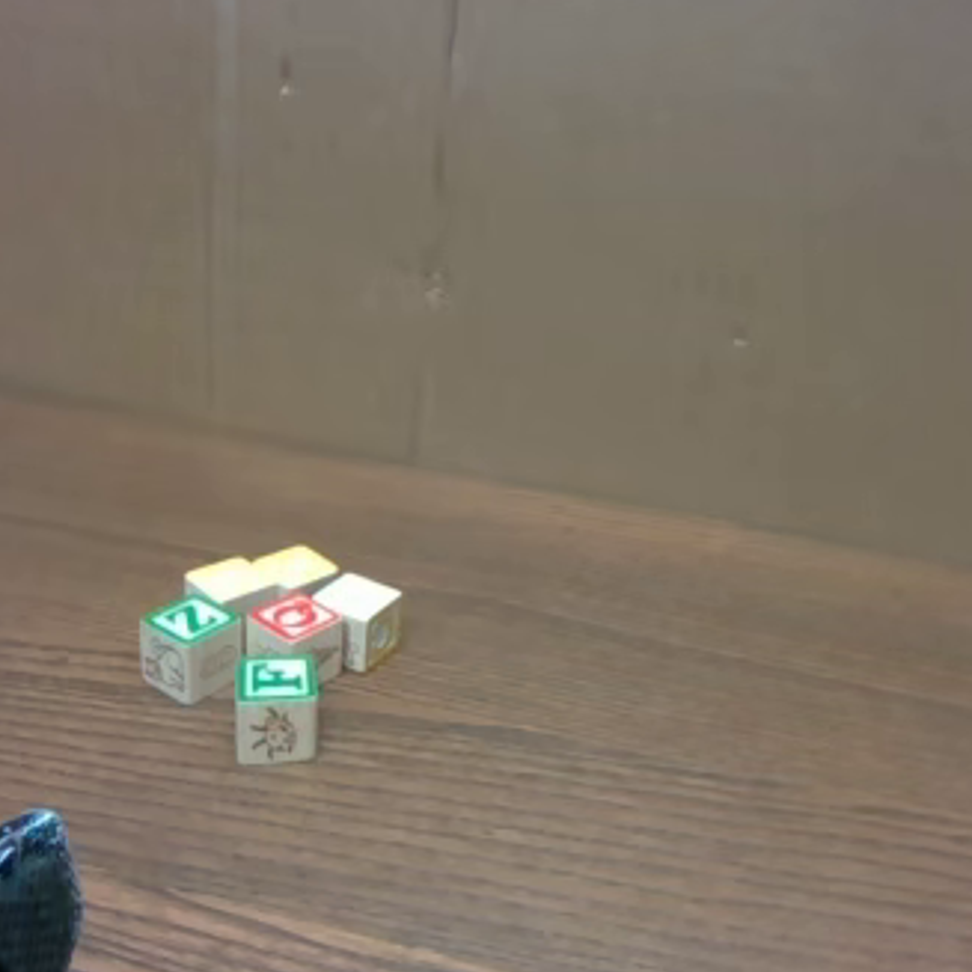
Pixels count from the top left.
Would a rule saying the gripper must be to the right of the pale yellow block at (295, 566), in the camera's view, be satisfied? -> Yes
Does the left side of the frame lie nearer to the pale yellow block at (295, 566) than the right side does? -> Yes
